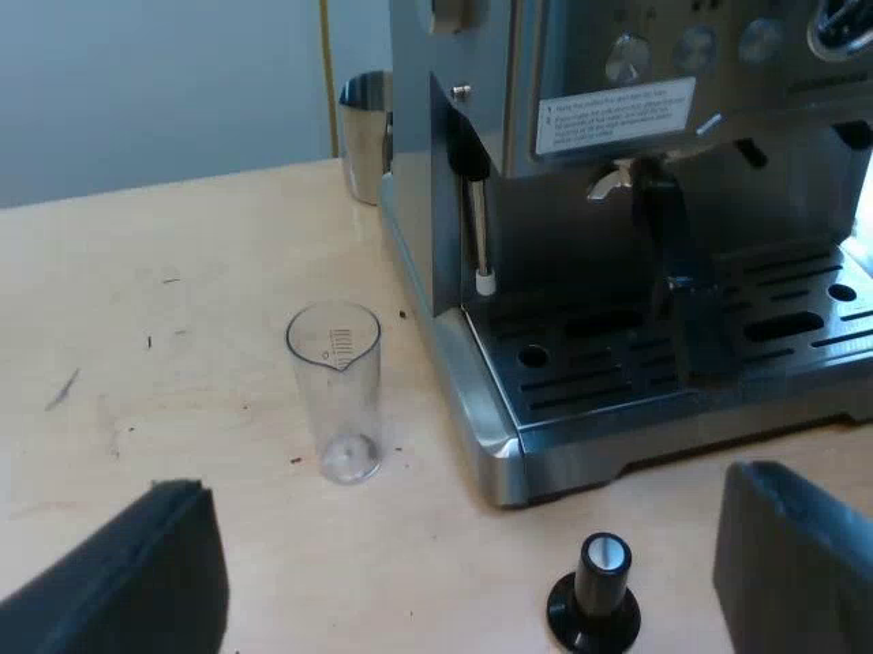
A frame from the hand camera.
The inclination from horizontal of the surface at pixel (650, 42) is 88 deg.
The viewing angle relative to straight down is 46 deg.
